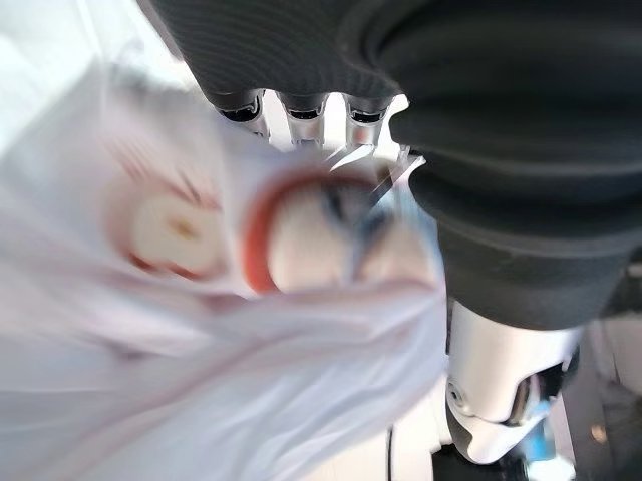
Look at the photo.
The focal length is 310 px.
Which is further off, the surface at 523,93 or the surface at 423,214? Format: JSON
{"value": "surface at 423,214"}
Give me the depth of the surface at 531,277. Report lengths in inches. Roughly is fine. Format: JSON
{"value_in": 3}
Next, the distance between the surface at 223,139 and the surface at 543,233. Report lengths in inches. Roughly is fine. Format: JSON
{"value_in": 4}
